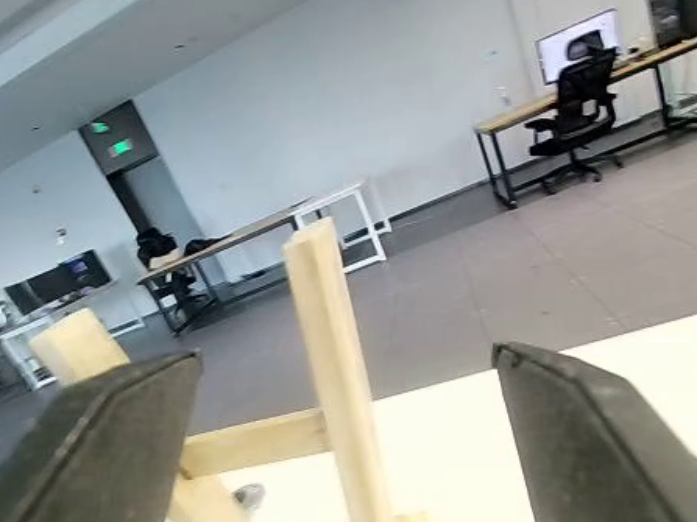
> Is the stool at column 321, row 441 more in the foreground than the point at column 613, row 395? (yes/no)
no
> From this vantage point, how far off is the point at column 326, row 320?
approx. 21.0 centimeters
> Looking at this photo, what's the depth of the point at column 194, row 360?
approx. 9.9 centimeters
